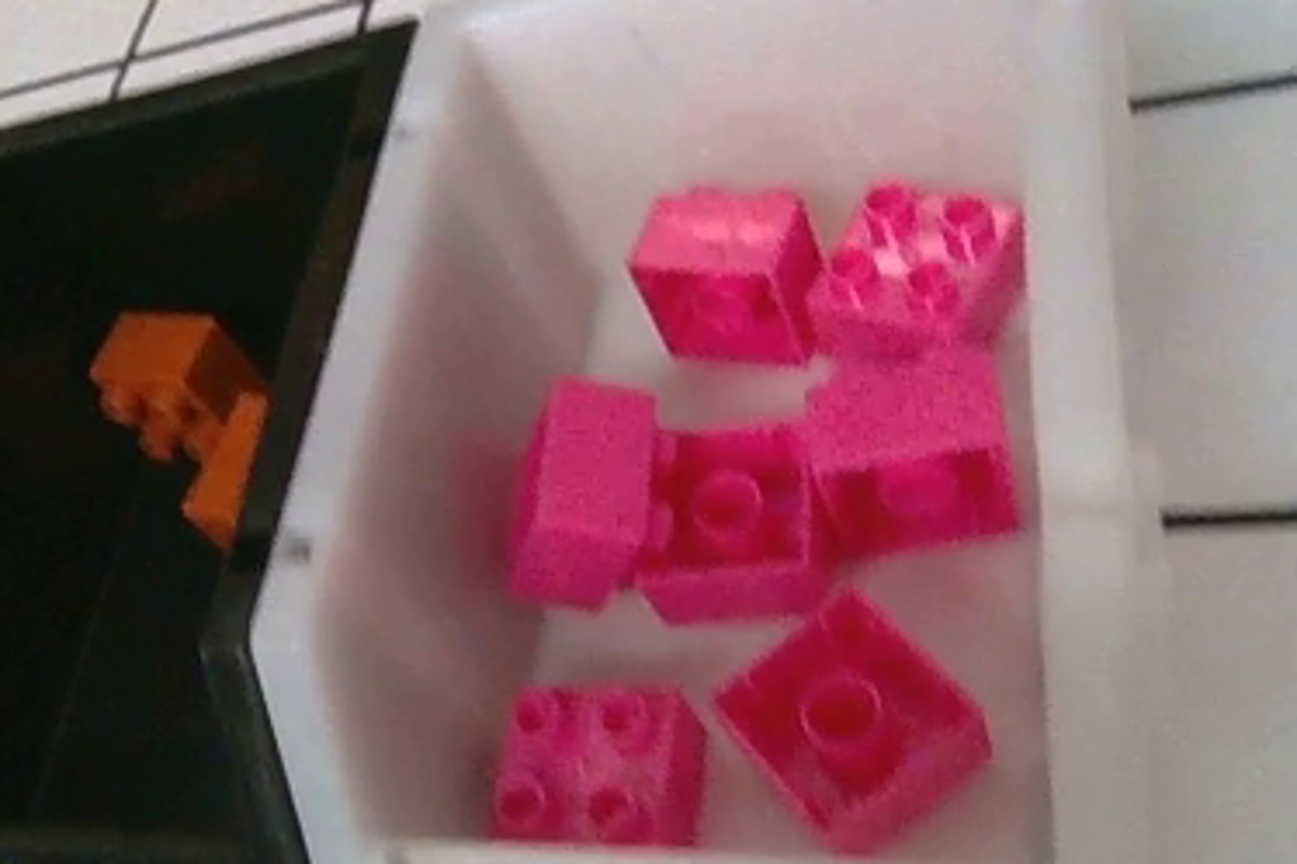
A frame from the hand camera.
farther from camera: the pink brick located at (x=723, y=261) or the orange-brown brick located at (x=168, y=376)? The orange-brown brick
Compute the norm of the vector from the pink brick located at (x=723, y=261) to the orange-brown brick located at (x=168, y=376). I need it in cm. 13.3 centimetres
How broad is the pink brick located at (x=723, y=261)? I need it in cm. 3.5 centimetres
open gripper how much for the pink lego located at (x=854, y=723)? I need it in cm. 3.2 centimetres
